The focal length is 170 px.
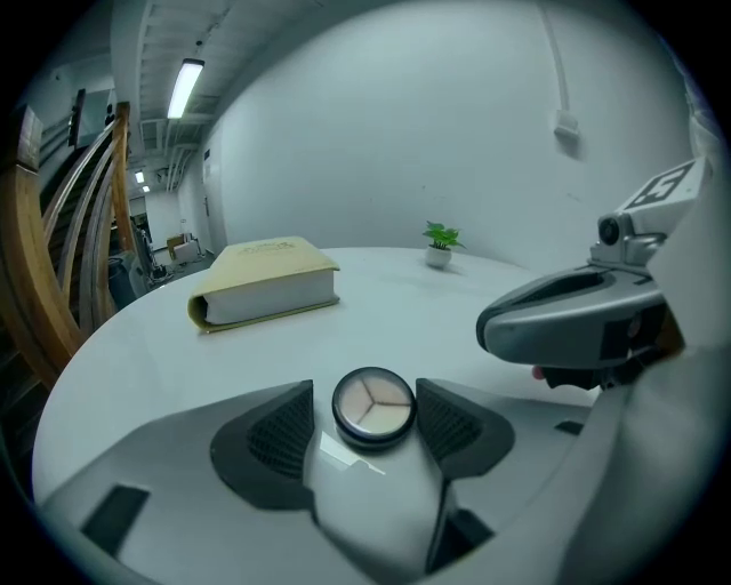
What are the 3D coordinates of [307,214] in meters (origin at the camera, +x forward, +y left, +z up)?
(1.050, 0.365, 0.527)

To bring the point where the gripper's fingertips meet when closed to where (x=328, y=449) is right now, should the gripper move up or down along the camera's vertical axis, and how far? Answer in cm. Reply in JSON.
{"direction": "down", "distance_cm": 3.9}

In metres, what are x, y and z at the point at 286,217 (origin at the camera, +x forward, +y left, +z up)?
(1.180, 0.583, 0.579)

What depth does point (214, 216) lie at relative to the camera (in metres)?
2.120

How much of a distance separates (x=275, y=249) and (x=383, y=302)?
19.4 cm

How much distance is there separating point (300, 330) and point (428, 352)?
0.131 m

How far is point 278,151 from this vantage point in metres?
0.981

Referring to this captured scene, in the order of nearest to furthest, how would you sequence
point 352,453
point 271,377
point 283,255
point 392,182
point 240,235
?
1. point 352,453
2. point 271,377
3. point 283,255
4. point 392,182
5. point 240,235

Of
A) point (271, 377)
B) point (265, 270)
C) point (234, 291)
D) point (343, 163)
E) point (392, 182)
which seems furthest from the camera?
point (343, 163)

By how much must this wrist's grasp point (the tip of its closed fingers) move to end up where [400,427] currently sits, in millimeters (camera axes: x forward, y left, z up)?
(-28, -13, -23)

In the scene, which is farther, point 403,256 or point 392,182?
point 392,182

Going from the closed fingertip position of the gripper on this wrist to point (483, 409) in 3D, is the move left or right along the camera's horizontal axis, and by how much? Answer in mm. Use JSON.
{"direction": "right", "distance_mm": 38}

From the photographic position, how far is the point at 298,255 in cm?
23.5

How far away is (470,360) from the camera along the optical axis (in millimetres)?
147

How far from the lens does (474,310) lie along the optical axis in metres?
0.231

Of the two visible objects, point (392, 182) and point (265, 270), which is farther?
point (392, 182)

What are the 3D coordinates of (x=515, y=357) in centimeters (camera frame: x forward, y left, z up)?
(6.6, -7.5, -3.1)

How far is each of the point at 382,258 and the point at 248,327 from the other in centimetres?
32.7

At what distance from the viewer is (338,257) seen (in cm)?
40.1

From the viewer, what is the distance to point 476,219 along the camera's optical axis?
22.88 inches

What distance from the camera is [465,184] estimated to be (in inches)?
21.67

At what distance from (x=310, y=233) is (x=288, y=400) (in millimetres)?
1178

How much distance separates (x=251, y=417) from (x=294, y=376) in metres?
0.081

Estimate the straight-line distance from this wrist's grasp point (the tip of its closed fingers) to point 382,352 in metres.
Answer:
0.046

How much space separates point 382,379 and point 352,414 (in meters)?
0.026

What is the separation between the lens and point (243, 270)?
0.183m

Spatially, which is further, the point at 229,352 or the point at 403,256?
the point at 403,256
